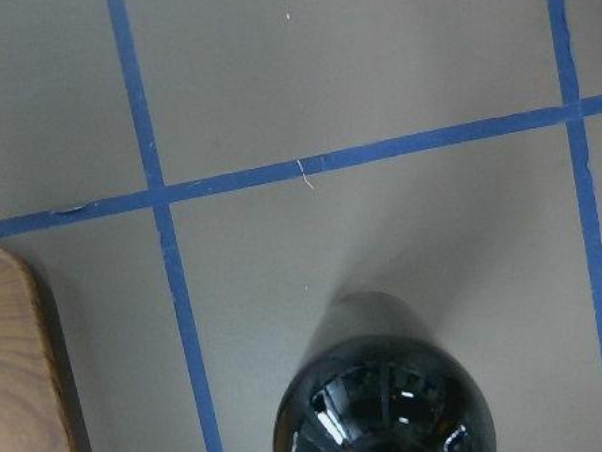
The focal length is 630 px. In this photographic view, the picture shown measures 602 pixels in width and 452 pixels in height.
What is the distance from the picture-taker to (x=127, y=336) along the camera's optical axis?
38.5 centimetres

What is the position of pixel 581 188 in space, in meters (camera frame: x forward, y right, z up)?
(0.344, 0.158, 0.021)

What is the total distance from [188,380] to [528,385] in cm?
20.3

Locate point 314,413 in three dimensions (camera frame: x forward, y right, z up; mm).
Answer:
(210, 5, -64)

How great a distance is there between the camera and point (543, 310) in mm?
350

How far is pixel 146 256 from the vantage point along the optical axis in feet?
1.25

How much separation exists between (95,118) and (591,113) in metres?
0.28

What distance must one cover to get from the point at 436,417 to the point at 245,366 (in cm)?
19.3

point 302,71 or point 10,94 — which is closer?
point 302,71

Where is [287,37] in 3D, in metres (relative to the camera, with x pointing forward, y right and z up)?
(0.361, -0.007, 0.106)

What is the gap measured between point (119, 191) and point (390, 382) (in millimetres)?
231

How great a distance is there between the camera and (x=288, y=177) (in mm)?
366

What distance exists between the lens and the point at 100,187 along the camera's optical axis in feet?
1.25

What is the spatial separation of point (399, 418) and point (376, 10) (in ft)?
0.79

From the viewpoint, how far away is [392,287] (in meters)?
0.36

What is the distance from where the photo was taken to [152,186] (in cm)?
37.7

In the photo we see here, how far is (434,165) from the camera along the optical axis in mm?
354

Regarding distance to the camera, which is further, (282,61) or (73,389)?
(73,389)

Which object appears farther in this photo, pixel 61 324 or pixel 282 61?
pixel 61 324

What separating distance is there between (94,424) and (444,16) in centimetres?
31.9

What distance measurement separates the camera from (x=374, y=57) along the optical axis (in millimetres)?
355
